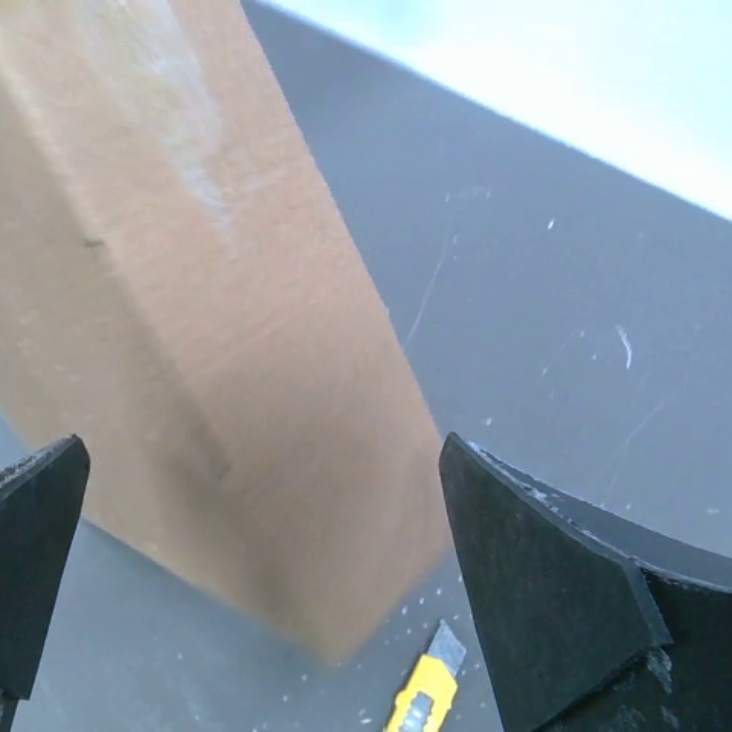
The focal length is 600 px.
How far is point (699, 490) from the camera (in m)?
0.382
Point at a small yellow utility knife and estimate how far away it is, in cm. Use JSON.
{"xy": [423, 705], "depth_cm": 30.4}
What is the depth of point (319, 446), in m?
0.162
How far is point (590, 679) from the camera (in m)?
0.081
